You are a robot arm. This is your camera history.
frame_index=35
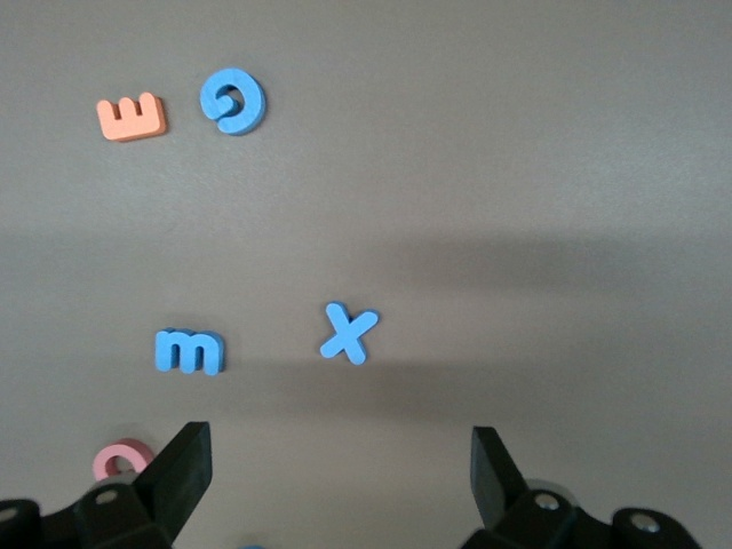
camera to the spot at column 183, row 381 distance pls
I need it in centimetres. 26.1 centimetres
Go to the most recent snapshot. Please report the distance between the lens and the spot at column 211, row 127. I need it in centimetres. 23.9 centimetres
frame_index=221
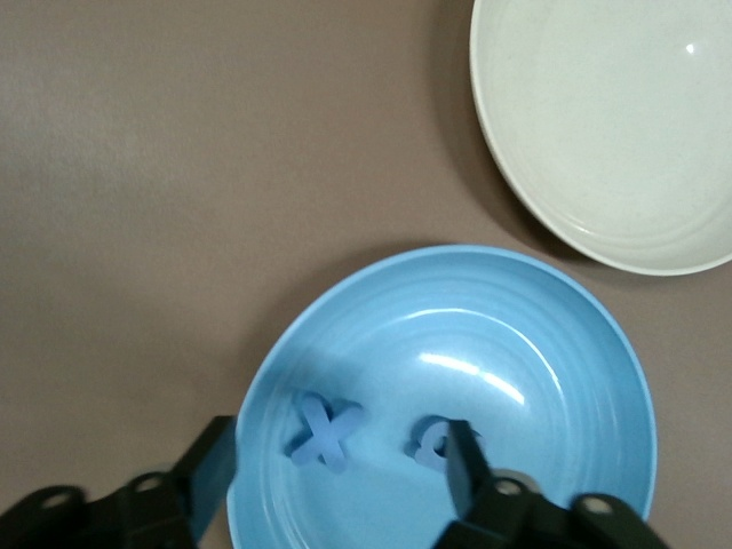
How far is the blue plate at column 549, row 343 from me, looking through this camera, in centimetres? 21.7 centimetres
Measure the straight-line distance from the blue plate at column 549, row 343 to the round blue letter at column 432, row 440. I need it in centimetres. 7.4 centimetres
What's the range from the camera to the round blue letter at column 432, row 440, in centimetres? 20.5 centimetres
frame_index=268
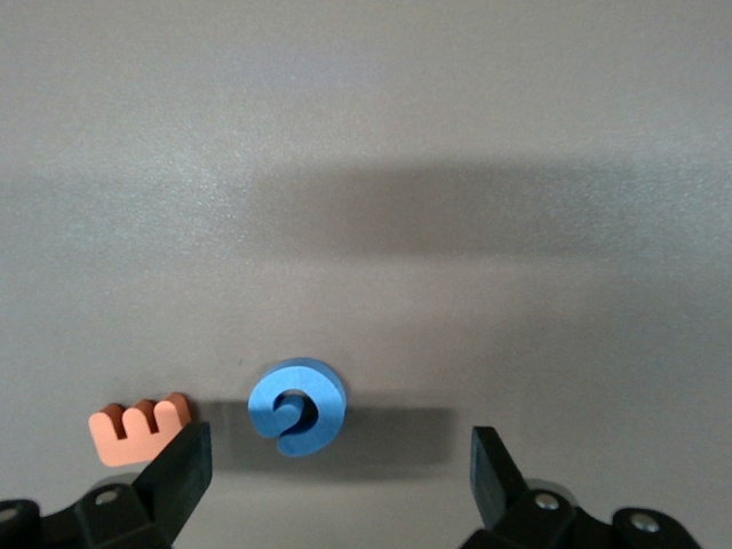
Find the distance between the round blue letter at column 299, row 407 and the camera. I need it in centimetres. 15.1 centimetres
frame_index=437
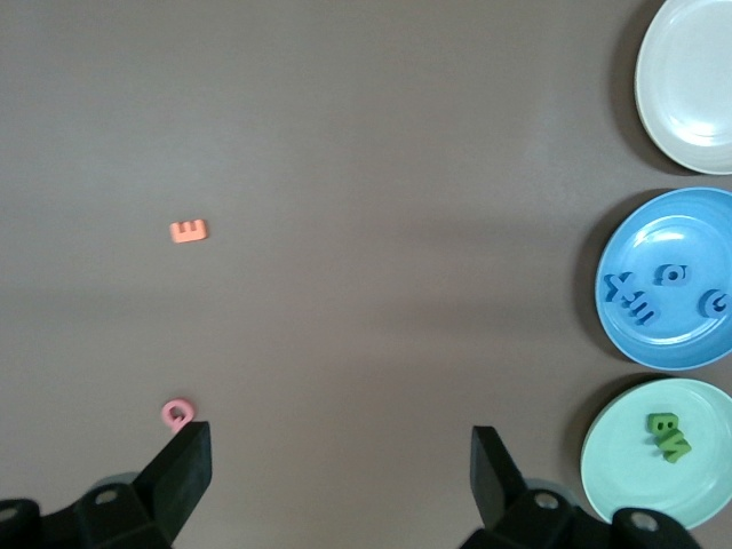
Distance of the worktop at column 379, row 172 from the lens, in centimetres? 45.4 centimetres
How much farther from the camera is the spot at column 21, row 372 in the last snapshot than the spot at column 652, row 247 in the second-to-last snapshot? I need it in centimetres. 32.8 centimetres
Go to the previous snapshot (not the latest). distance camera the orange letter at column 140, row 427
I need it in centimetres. 15.2 centimetres
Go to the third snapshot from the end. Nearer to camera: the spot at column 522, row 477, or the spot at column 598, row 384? the spot at column 522, row 477
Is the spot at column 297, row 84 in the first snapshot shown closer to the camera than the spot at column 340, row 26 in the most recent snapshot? yes
